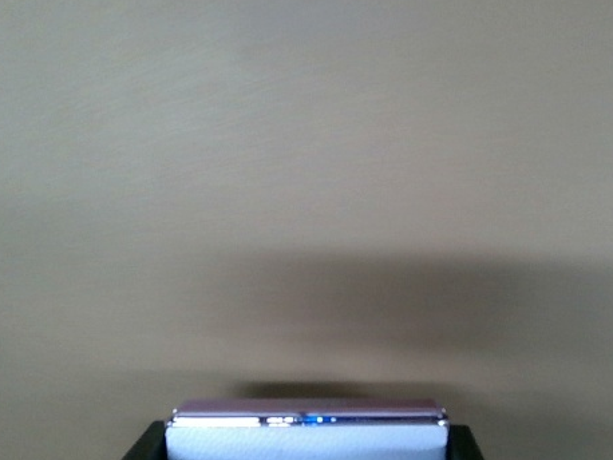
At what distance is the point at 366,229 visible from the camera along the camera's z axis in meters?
0.17

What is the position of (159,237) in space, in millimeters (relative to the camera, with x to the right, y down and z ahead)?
(-48, 3, 177)

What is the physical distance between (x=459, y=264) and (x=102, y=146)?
0.409 ft

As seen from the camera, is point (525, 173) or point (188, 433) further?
point (525, 173)

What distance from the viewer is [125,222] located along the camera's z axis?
0.18 metres

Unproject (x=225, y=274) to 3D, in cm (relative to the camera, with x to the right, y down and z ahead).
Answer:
(-2.7, 1.5, 17.7)

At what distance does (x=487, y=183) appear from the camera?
0.552 feet

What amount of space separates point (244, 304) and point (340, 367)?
0.04 m

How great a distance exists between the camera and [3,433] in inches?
7.29

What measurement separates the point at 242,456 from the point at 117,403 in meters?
0.07

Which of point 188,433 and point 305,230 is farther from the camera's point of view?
point 305,230

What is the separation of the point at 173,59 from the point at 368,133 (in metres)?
0.07

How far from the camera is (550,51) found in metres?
0.16

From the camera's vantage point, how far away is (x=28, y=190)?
18.0 cm

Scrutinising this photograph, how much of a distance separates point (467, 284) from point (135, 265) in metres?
0.11

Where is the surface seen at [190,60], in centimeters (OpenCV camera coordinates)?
(-3.7, -5.4, 17.3)

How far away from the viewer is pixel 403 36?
16.8 centimetres

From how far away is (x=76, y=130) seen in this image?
6.99 inches

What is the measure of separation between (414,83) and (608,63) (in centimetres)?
6.4

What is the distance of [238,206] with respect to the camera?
0.17m

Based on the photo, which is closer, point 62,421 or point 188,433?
point 188,433
